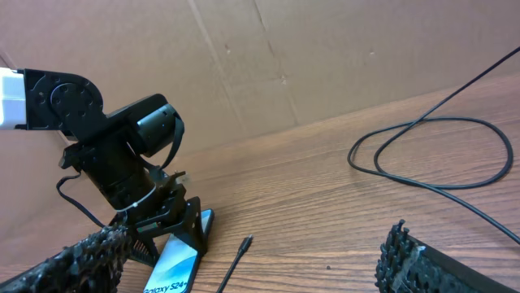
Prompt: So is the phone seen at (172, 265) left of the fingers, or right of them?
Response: left

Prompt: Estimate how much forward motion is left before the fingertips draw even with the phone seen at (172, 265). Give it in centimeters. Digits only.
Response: 19.1

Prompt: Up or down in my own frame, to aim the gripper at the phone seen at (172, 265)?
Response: down

